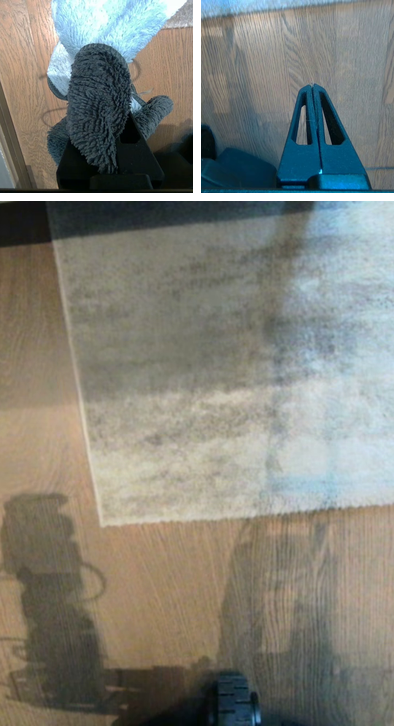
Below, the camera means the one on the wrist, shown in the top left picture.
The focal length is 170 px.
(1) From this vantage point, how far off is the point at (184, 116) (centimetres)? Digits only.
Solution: 54.1
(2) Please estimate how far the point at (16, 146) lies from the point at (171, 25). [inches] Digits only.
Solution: 22.1
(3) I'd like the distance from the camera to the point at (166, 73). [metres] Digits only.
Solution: 0.488
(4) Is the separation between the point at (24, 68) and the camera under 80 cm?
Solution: yes
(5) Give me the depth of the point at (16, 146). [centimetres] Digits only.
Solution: 54.9
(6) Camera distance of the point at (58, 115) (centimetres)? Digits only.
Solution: 52.8
